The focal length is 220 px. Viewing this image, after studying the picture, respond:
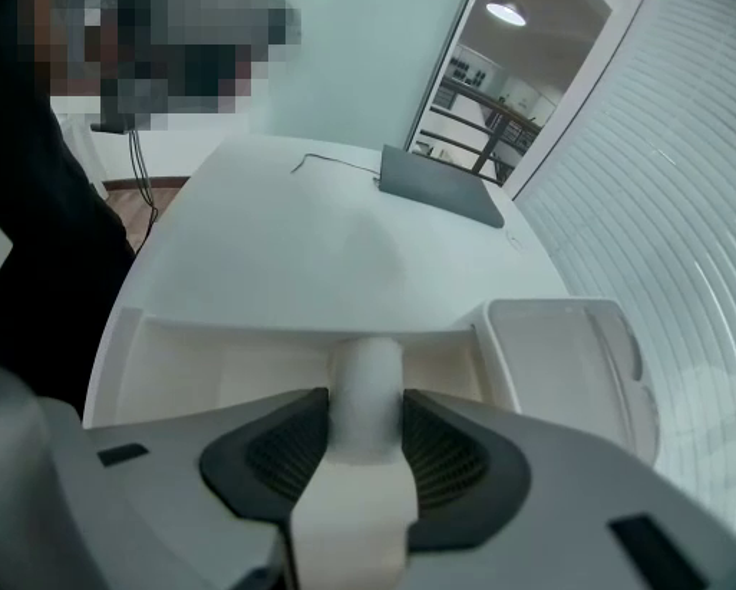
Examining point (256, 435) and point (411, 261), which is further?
point (411, 261)

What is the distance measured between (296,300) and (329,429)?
0.344 feet

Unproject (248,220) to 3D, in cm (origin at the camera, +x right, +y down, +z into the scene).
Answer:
(-12.8, -8.0, 20.6)

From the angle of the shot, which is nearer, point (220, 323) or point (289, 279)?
point (220, 323)

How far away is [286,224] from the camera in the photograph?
0.708 ft

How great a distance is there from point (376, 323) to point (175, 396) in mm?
168

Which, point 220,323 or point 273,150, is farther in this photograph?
point 273,150

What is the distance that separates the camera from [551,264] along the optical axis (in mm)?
333

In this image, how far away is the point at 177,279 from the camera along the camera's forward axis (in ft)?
0.50

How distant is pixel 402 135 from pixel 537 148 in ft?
3.44

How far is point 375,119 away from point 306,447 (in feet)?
4.68

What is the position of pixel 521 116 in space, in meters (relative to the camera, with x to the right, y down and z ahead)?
(1.270, -1.434, 1.233)

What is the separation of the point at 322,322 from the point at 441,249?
0.567ft

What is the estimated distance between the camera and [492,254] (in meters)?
0.28

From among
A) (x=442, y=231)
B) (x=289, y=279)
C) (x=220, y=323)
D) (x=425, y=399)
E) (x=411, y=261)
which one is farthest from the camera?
(x=442, y=231)

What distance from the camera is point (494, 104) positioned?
1143 mm

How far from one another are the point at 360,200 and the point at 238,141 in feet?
0.82

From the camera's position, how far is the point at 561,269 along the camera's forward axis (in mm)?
324

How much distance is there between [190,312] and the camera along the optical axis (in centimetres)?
14.5

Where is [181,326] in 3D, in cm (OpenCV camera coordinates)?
(-14.7, 2.6, 13.8)

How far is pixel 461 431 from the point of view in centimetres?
7.0

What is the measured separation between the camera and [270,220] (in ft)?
0.70

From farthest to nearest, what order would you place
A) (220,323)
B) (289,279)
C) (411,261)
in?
(411,261)
(289,279)
(220,323)
